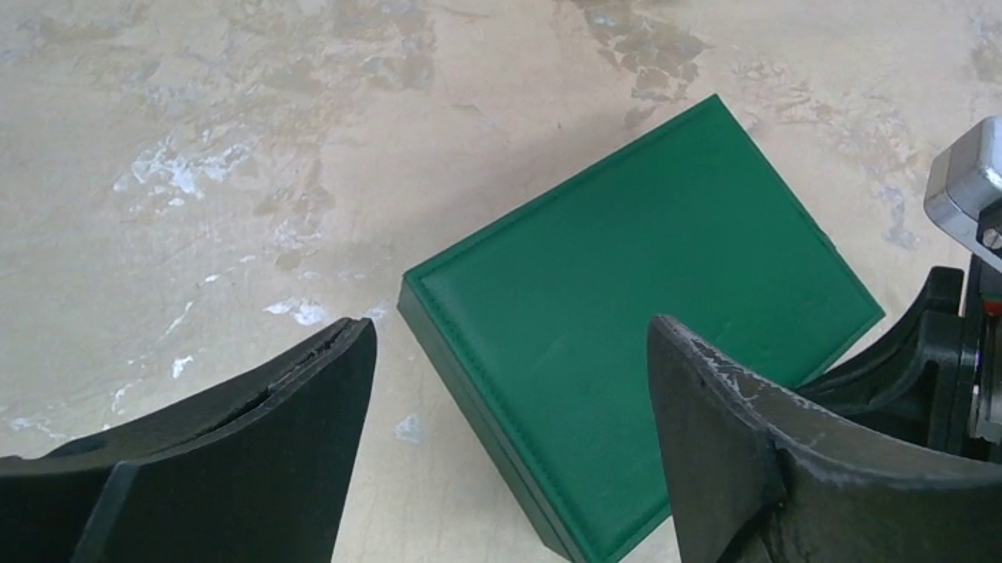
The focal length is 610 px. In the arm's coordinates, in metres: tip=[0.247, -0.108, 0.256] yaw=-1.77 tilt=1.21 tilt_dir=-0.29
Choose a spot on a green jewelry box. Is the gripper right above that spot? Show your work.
Green jewelry box: at (676, 234)
Spot straight below the gripper: (425, 409)
Gap right in the image ~ 0.127 m
Gap up in the image ~ 0.092 m
Image right, in the arm's axes = (cos(yaw), sin(yaw)) = (cos(-1.77), sin(-1.77)) = (-0.198, -0.980)
Image up, in the arm's axes = (-sin(yaw), cos(yaw)) = (0.980, -0.198)
Move = gap right * image right + gap up * image up = 0.127 * (-0.198, -0.980) + 0.092 * (0.980, -0.198) = (0.065, -0.143) m
New position = tip + move = (0.247, -0.108) + (0.065, -0.143) = (0.312, -0.251) m
Length of the move = sqrt(0.065**2 + (-0.143)**2) = 0.157 m
Lined up (within 0.02 m)? 0.157 >= 0.02, so no
